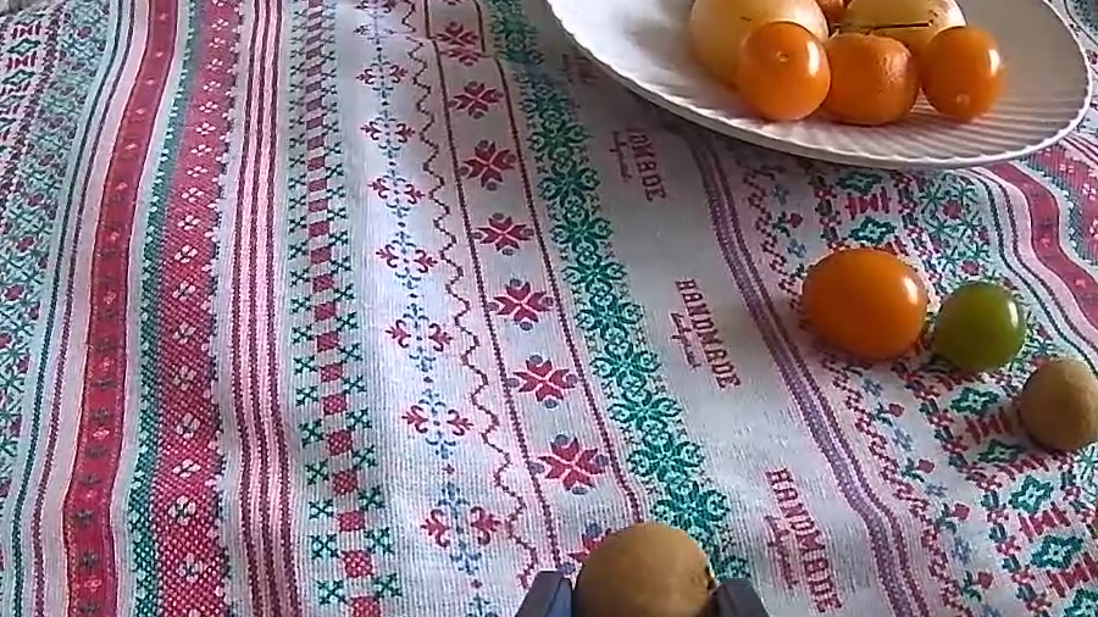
grip width for the orange tomato near column 868, row 299 = 3.6 centimetres
estimated depth of the green tomato near column 976, row 332 = 24.8 centimetres
the brown round fruit near column 644, row 612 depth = 14.6 centimetres
